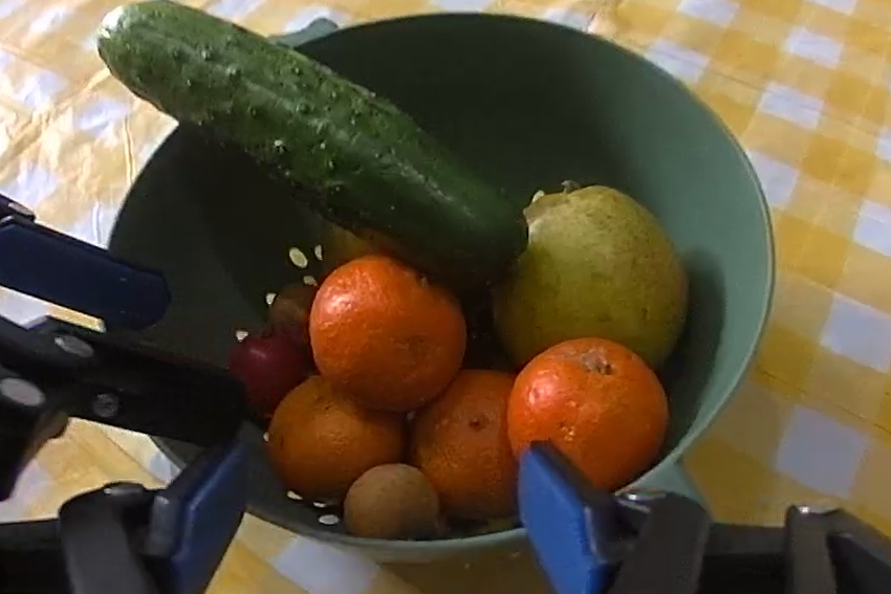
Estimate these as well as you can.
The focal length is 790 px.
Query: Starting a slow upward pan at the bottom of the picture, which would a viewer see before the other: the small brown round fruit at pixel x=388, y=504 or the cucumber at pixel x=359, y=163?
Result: The small brown round fruit
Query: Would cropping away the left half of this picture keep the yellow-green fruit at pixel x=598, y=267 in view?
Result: Yes
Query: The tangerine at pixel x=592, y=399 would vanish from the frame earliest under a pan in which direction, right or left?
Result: Left
